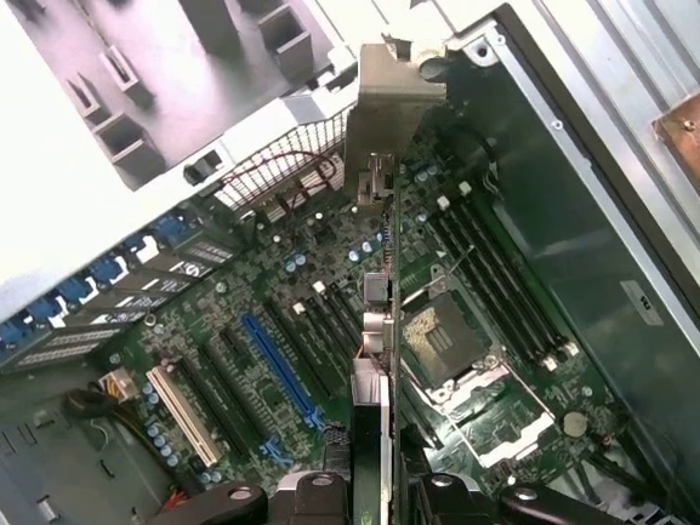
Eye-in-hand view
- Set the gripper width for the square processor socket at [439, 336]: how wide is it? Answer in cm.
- 4.7 cm
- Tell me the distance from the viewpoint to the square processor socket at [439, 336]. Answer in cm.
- 37.6 cm
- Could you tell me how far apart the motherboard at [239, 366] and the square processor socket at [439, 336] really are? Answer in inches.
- 6.3 in
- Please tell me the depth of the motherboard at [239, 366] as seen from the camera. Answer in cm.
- 37.5 cm
